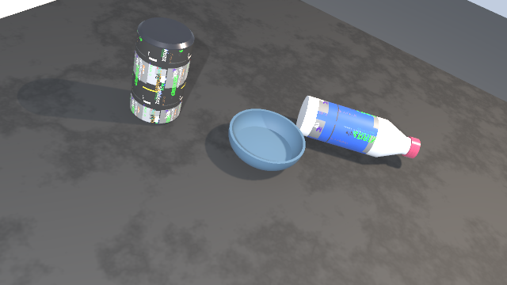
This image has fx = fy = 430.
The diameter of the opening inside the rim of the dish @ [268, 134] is 0.096 meters.
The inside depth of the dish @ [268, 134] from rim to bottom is 0.022 meters.
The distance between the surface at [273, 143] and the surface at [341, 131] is 0.095 meters.
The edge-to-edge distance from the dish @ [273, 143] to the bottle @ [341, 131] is 0.007 meters.
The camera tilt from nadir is 49°.
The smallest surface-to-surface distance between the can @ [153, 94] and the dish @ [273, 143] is 0.070 meters.
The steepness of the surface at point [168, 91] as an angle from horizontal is 90°.
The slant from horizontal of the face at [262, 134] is 0°.
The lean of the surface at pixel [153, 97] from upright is 0°.
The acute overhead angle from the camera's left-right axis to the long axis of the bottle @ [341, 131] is 8°.
